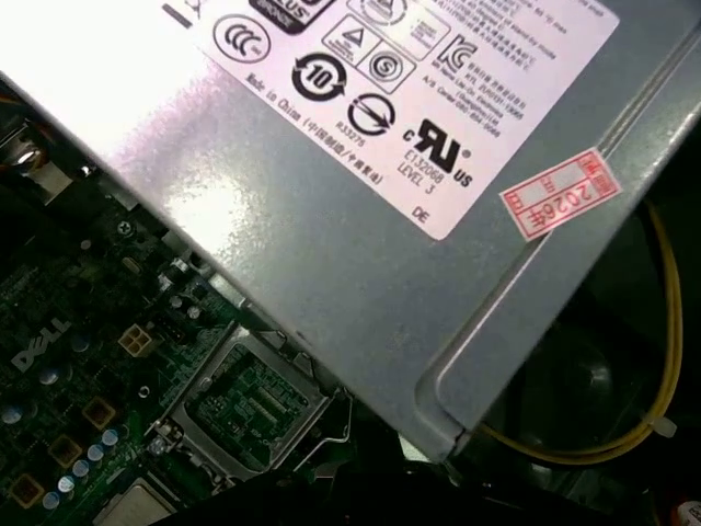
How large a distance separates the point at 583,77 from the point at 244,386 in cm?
16.5

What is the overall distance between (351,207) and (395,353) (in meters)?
0.018

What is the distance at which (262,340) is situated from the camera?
17.6 centimetres

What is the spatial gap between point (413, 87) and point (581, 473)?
0.657 ft

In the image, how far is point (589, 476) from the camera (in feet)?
0.621

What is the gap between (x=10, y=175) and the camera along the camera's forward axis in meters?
0.158

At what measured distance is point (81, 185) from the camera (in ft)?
0.574

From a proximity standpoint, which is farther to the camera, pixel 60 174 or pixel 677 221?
pixel 60 174

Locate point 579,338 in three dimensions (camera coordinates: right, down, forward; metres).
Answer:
(0.110, 0.034, 0.207)

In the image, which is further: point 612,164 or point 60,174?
point 60,174

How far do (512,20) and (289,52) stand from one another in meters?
0.031

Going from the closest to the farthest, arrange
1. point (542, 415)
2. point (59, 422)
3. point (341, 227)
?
point (341, 227) < point (59, 422) < point (542, 415)

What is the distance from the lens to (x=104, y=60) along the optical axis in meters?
0.053

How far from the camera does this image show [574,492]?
18.9 centimetres

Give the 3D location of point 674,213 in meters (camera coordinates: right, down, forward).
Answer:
(0.094, -0.016, 0.125)

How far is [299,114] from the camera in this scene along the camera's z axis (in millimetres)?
53

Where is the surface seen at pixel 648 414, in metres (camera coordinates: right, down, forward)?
(0.087, 0.043, 0.124)

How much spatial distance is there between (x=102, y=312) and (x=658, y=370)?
0.252 m

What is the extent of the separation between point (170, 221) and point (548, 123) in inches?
1.92

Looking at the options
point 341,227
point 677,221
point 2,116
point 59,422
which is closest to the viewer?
point 341,227

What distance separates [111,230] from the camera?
7.53 inches

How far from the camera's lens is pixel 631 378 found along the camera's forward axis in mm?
203

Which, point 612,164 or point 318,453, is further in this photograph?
point 318,453
